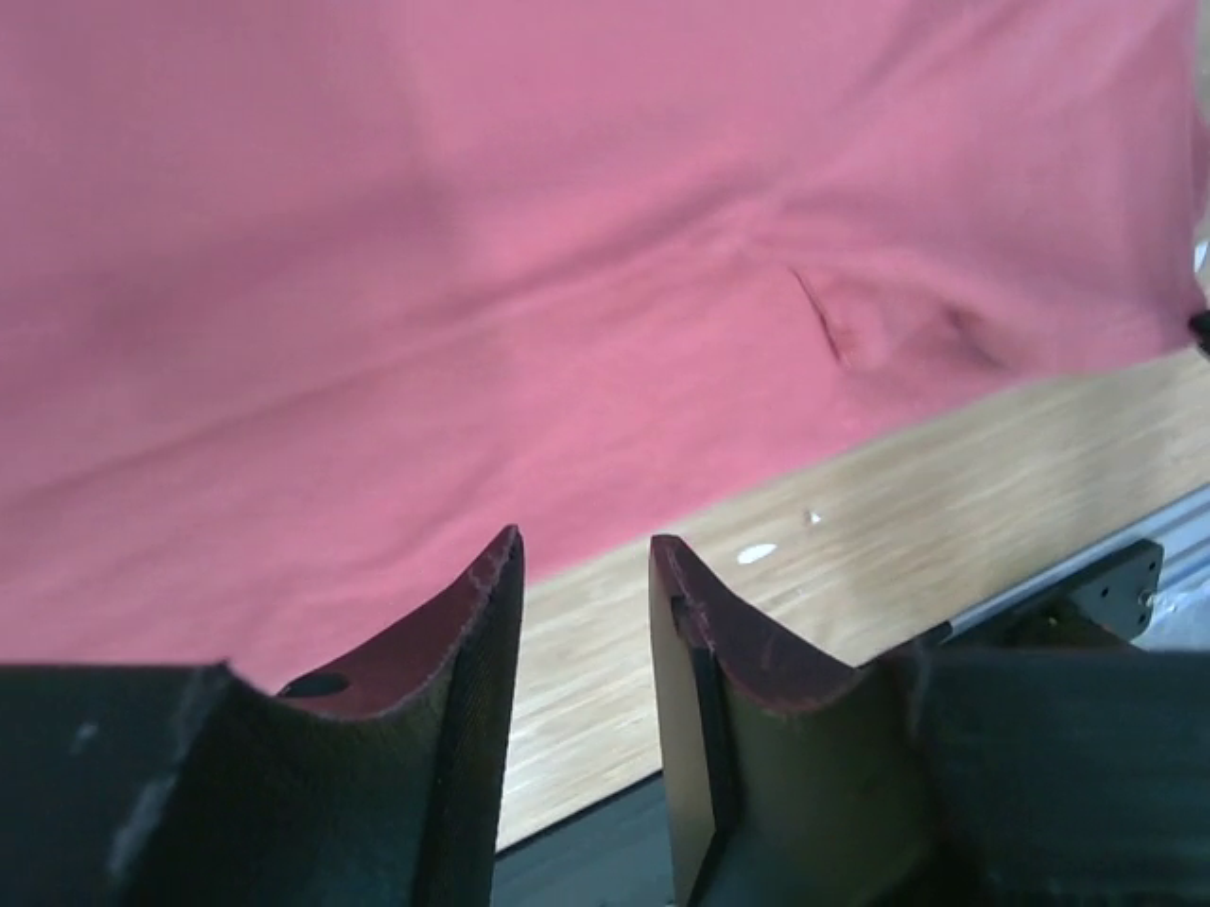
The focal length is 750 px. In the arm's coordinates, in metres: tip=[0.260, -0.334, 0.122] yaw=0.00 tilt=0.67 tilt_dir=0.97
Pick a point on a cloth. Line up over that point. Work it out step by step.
Cloth: pixel (380, 282)
Spot straight below the gripper: (463, 418)
Gap right in the image ≈ -0.021 m
Gap up in the image ≈ 0.044 m
Image right, in the arm's axes = (cos(yaw), sin(yaw)) = (cos(0.00), sin(0.00)) = (1.000, 0.000)
Image up, in the arm's axes = (-sin(yaw), cos(yaw)) = (0.000, 1.000)
Move = gap right × image right + gap up × image up = -0.021 × (1.000, 0.000) + 0.044 × (0.000, 1.000) = (-0.021, 0.044) m
New position = tip + move = (0.260, -0.334) + (-0.021, 0.044) = (0.239, -0.290) m
Length of the move = √((-0.021)² + 0.044²) = 0.049 m
Lined up already (within 0.02 m)? 0.049 ≥ 0.02, so no
